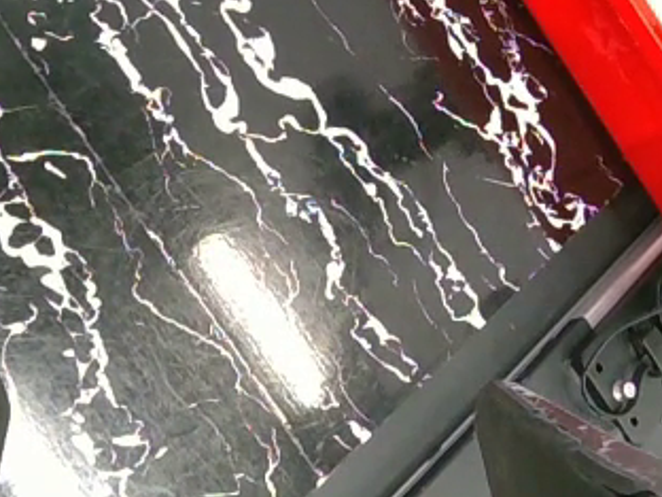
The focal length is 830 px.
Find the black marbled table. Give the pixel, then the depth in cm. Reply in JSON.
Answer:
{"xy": [100, 98], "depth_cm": 40.3}

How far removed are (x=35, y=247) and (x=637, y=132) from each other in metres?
0.398

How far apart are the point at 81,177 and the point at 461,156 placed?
23.6cm

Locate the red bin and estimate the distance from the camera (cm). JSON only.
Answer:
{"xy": [567, 13], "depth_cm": 55.6}

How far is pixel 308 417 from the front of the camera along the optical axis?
415mm

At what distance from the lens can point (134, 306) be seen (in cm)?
38.4

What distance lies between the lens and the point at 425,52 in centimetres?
52.3

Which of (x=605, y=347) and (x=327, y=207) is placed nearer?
(x=327, y=207)

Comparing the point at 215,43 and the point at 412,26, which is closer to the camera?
the point at 215,43

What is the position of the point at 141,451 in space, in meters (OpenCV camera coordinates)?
(-0.087, 0.092, 0.367)

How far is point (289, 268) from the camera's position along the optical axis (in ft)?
1.419

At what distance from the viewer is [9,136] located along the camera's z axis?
37.5cm

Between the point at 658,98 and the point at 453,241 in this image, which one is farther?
the point at 658,98

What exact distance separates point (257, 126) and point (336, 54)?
0.245 feet

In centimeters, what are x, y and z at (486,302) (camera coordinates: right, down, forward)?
(9.0, 3.2, 49.5)

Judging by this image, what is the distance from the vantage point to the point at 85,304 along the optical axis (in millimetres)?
372

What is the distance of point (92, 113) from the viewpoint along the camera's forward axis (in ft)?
1.310

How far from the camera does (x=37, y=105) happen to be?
385 millimetres

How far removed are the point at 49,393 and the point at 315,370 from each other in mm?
136
